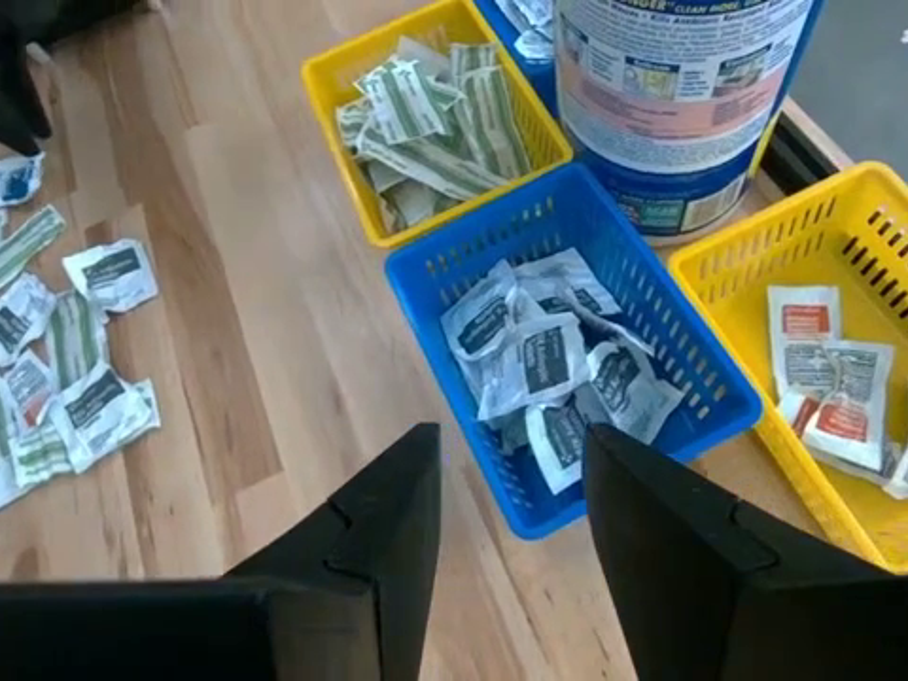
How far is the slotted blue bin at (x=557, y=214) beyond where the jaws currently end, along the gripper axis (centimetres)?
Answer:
23.3 cm from the fingertips.
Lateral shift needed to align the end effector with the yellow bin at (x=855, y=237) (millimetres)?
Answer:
Roughly 189 mm right.
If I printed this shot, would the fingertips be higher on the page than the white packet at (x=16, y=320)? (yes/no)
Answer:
No.
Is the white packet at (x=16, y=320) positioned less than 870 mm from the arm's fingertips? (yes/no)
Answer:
yes
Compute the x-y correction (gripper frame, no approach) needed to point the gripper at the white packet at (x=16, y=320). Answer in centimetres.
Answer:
The gripper should go 30.6 cm left and 7.3 cm down.
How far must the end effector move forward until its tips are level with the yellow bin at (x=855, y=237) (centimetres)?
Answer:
Estimated 21.0 cm.
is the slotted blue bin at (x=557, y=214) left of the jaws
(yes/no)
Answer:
no
